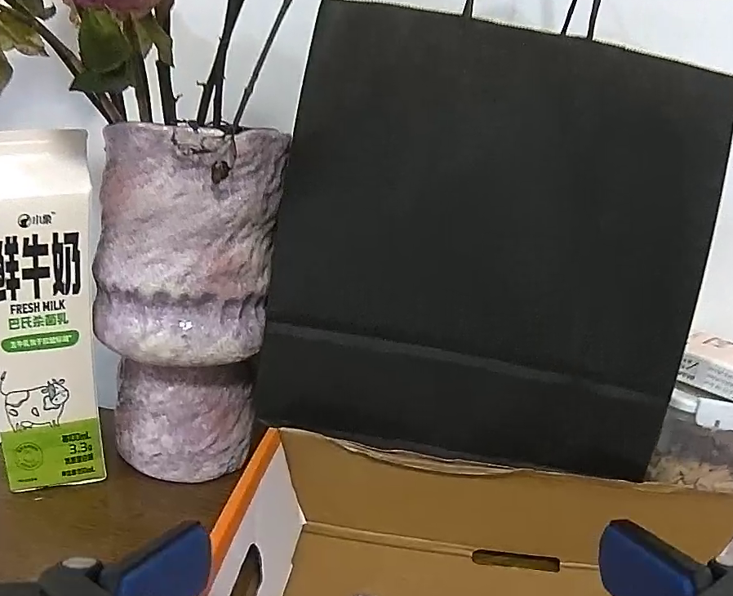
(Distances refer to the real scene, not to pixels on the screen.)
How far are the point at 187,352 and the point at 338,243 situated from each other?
11.1 centimetres

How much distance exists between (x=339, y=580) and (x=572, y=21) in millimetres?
412

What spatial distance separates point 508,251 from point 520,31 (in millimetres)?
127

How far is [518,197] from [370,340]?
0.119 meters

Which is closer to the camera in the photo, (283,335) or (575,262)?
(575,262)

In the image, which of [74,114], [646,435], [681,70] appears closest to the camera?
[681,70]

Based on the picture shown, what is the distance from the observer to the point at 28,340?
1.090 ft

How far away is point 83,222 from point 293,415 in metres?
0.176

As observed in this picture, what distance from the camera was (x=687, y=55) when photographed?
0.393 metres

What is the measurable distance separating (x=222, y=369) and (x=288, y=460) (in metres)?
0.079

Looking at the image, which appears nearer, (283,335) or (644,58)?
(644,58)

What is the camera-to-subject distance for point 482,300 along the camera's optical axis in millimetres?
343

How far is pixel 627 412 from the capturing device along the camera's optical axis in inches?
13.31

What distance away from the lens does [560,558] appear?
0.350 metres

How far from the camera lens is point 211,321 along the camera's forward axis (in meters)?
0.360

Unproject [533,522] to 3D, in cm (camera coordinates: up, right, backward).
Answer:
(-13.6, 10.2, -34.5)

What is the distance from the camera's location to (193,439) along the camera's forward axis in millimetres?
389

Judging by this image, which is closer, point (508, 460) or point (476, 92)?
point (476, 92)

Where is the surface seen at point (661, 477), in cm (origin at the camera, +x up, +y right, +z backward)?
(-11.4, 19.4, -35.3)

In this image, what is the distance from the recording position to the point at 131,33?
0.298 metres

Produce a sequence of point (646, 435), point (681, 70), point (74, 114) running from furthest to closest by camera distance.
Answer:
point (74, 114), point (646, 435), point (681, 70)

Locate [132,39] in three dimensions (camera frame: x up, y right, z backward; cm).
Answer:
(14.9, -13.2, -30.6)

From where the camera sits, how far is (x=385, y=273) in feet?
1.145
